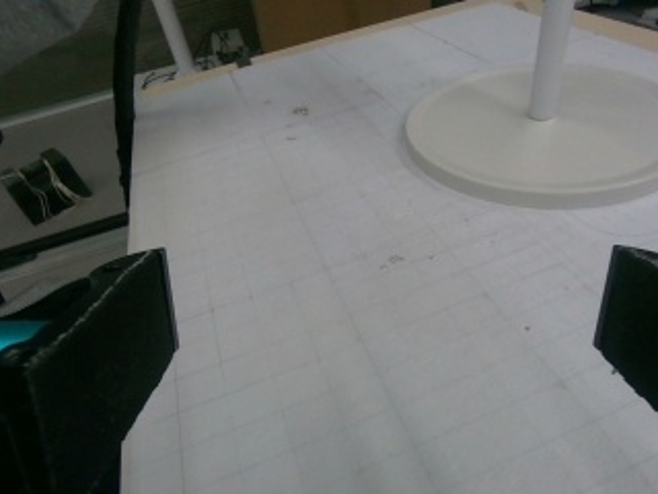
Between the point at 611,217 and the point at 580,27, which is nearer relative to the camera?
the point at 611,217

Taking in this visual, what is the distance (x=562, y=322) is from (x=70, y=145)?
265.2cm

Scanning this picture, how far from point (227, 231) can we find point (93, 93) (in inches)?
118.35

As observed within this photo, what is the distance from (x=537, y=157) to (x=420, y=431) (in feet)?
0.69

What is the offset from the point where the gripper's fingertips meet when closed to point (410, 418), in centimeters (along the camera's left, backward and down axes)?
(-2.4, -8.1, 6.8)

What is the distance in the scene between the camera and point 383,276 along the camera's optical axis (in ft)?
0.85

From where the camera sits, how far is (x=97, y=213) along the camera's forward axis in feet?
5.85

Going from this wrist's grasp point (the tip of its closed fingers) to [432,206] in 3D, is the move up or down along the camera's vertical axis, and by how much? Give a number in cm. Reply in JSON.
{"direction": "up", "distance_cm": 3.3}

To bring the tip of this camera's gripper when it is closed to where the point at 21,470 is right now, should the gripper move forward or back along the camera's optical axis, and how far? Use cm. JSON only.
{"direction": "back", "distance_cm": 5.6}

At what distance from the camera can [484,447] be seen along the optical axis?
0.585 feet

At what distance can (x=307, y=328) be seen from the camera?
0.24 meters

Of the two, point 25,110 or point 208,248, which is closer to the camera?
point 208,248

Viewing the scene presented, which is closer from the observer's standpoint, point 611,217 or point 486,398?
point 486,398

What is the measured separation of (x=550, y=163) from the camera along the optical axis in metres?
0.30

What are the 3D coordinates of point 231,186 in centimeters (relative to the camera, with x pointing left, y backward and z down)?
(7.9, -36.3, -4.9)

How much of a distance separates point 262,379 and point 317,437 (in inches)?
1.67

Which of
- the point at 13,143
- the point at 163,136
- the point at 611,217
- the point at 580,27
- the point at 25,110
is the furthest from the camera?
the point at 25,110

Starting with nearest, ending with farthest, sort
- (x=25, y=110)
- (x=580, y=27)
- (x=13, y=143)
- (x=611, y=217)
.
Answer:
(x=611, y=217), (x=580, y=27), (x=13, y=143), (x=25, y=110)

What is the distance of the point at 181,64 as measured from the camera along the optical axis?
2416mm

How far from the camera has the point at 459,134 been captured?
1.126 feet

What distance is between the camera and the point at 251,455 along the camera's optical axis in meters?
0.19

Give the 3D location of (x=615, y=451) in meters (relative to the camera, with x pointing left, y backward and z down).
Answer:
(-0.110, -0.169, 0.079)

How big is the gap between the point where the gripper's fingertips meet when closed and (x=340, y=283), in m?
0.15

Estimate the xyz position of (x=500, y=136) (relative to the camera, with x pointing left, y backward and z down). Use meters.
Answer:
(-0.128, -0.332, -0.082)

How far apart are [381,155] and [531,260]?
15.6cm

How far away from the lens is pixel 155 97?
0.55 meters

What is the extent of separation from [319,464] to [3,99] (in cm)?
332.1
